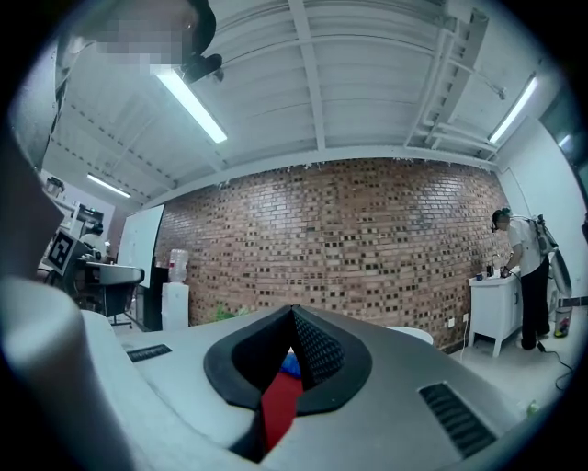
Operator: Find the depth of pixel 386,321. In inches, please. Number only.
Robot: 54
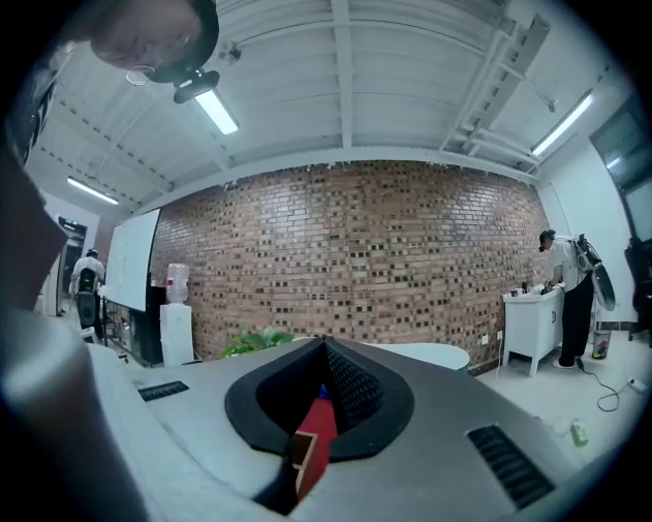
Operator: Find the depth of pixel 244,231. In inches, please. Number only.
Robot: 81
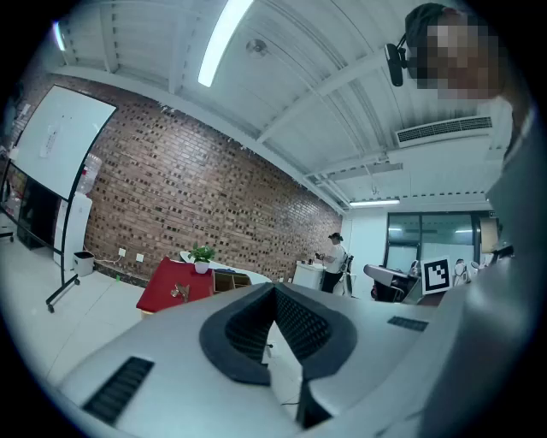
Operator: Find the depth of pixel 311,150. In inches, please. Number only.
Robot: 121
